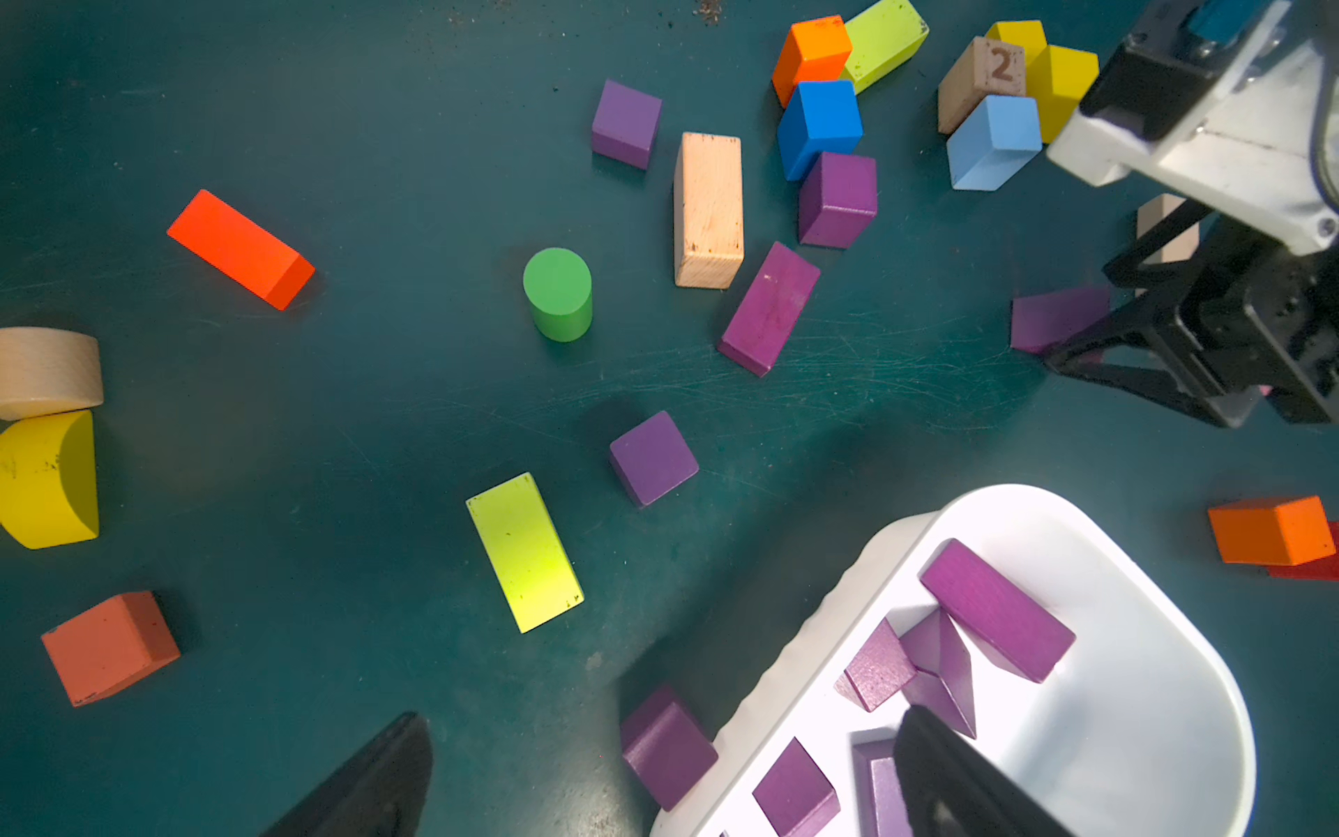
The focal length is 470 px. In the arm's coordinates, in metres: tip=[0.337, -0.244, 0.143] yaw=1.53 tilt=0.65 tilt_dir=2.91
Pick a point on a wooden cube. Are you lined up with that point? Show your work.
Wooden cube: at (708, 169)
Where the gripper would land, going straight down: (622, 616)
Gap right in the image ~ 0.036 m
Gap up in the image ~ 0.194 m
Image right, in the arm's axes = (cos(yaw), sin(yaw)) = (cos(1.53), sin(1.53)) = (0.041, 0.999)
Image up, in the arm's axes = (-sin(yaw), cos(yaw)) = (-0.999, 0.041)
Move = gap right * image right + gap up * image up = 0.036 * (0.041, 0.999) + 0.194 * (-0.999, 0.041) = (-0.192, 0.044) m
Goal = tip + move = (0.337, -0.244) + (-0.192, 0.044) = (0.145, -0.200) m
Distance to move = sqrt((-0.192)**2 + 0.044**2) = 0.197 m
Lined up (within 0.02 m)? 0.197 >= 0.02, so no
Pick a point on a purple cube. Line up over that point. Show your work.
Purple cube: at (839, 196)
Where the gripper would land, going straight down: (622, 616)
Gap right in the image ~ 0.100 m
Gap up in the image ~ 0.186 m
Image right, in the arm's axes = (cos(yaw), sin(yaw)) = (cos(1.53), sin(1.53)) = (0.041, 0.999)
Image up, in the arm's axes = (-sin(yaw), cos(yaw)) = (-0.999, 0.041)
Move = gap right * image right + gap up * image up = 0.100 * (0.041, 0.999) + 0.186 * (-0.999, 0.041) = (-0.182, 0.108) m
Goal = tip + move = (0.337, -0.244) + (-0.182, 0.108) = (0.155, -0.136) m
Distance to move = sqrt((-0.182)**2 + 0.108**2) = 0.212 m
Lined up to begin with (within 0.02 m)? 0.212 >= 0.02, so no
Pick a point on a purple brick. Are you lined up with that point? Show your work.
Purple brick: at (764, 321)
Where the gripper would land, going straight down: (622, 616)
Gap right in the image ~ 0.067 m
Gap up in the image ~ 0.132 m
Image right, in the arm's axes = (cos(yaw), sin(yaw)) = (cos(1.53), sin(1.53)) = (0.041, 0.999)
Image up, in the arm's axes = (-sin(yaw), cos(yaw)) = (-0.999, 0.041)
Move = gap right * image right + gap up * image up = 0.067 * (0.041, 0.999) + 0.132 * (-0.999, 0.041) = (-0.129, 0.072) m
Goal = tip + move = (0.337, -0.244) + (-0.129, 0.072) = (0.208, -0.172) m
Distance to move = sqrt((-0.129)**2 + 0.072**2) = 0.148 m
Lined up (within 0.02 m)? 0.148 >= 0.02, so no
